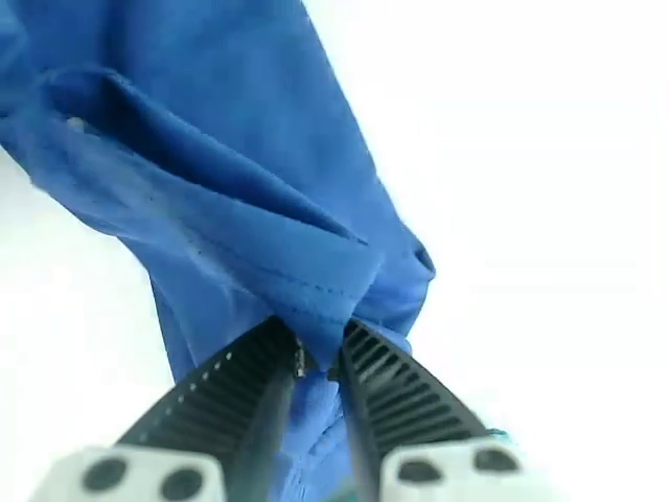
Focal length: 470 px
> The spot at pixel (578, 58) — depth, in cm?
23.6cm.
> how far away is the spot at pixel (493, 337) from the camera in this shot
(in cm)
25.2cm.
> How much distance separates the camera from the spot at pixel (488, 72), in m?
0.224m.
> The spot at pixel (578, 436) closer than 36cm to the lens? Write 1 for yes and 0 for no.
1
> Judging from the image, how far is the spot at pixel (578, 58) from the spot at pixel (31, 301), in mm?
273mm.
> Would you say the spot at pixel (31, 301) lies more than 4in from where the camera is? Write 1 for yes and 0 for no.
1
